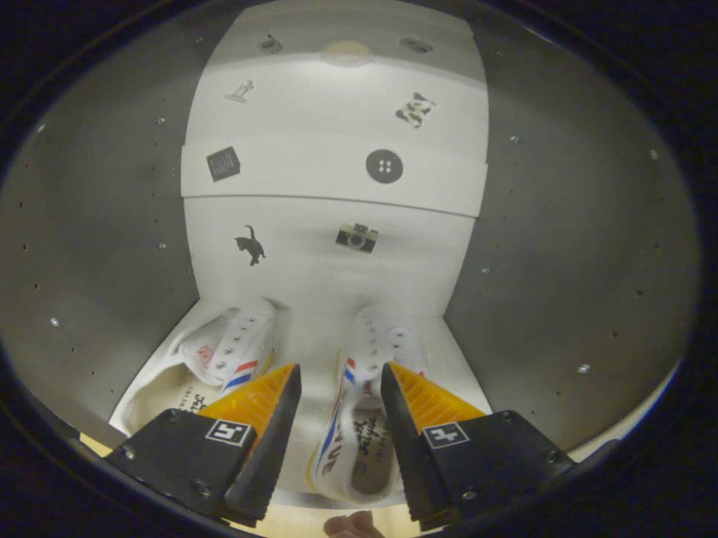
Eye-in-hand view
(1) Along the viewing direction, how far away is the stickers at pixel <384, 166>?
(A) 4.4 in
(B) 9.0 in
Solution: B
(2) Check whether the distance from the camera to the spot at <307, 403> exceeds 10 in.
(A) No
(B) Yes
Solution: A
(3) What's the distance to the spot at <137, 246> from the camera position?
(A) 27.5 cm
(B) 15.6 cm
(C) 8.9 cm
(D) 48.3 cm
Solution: B
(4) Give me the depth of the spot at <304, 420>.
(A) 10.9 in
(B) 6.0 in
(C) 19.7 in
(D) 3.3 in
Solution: B
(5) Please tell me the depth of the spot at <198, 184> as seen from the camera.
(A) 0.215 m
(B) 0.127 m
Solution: A
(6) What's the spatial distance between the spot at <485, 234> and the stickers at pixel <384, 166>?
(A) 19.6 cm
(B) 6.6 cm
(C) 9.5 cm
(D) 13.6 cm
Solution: D
